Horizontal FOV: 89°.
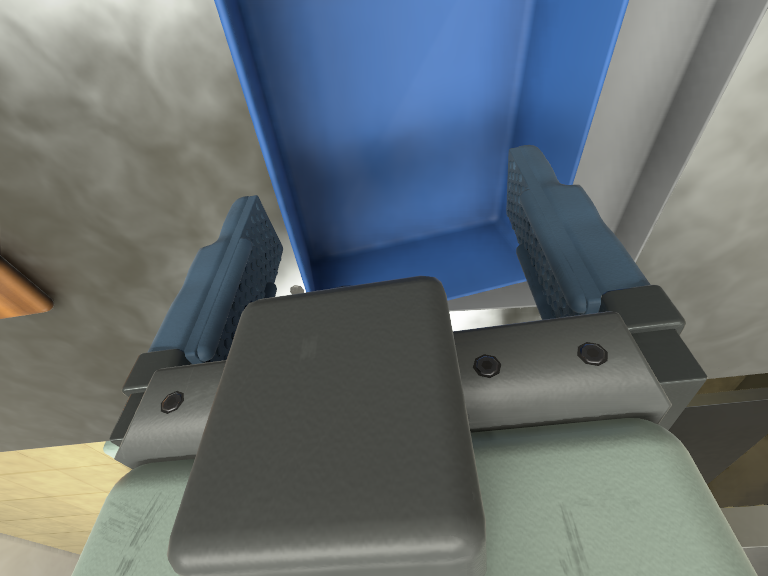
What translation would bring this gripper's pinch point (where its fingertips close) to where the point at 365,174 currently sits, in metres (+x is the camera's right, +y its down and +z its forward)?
(-0.016, -0.060, 0.168)

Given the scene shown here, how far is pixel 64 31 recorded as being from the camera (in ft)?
0.923

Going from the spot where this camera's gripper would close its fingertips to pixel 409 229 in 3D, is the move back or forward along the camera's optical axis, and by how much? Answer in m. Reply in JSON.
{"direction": "forward", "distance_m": 0.219}

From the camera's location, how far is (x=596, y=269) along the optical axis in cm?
9.1

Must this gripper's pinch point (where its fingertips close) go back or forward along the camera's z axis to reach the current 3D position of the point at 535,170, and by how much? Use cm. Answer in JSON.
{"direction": "back", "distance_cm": 3.0}

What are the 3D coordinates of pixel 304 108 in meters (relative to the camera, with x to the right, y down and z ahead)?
(-0.056, -0.127, 0.275)

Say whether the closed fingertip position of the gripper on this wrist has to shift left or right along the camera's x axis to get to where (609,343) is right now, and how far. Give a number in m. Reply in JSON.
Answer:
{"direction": "right", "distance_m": 0.039}

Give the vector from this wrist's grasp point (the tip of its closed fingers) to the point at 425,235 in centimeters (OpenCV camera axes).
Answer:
(4.1, -1.8, 22.7)

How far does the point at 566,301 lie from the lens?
3.63 inches

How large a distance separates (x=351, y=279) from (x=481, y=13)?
21.9cm

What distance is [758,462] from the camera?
2.386 m

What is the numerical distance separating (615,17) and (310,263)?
27.3 cm

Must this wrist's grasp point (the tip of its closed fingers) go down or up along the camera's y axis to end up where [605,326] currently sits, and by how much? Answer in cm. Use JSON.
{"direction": "down", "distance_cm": 4.1}

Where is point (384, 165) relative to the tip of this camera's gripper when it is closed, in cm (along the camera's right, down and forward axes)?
(0.0, -6.8, 16.7)

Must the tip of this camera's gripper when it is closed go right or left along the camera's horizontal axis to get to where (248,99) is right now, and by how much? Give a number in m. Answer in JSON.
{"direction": "left", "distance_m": 0.065}

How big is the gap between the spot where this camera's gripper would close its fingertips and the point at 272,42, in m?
0.166

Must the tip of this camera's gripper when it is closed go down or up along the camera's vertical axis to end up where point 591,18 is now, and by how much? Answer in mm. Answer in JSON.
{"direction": "up", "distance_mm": 119}

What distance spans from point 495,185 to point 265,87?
0.215 metres

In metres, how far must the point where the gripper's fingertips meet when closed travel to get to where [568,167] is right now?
0.178

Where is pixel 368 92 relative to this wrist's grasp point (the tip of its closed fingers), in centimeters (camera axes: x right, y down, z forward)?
(-1.1, -10.7, 12.4)
